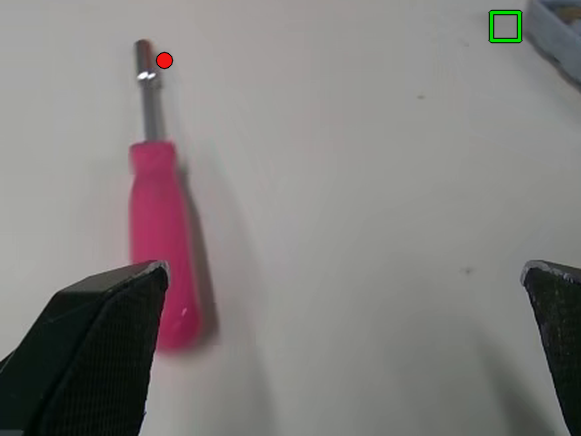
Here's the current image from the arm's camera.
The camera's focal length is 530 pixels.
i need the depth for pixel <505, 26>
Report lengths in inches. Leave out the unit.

12.6

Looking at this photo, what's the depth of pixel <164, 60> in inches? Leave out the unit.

10.6

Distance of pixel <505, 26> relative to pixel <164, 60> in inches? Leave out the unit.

8.0

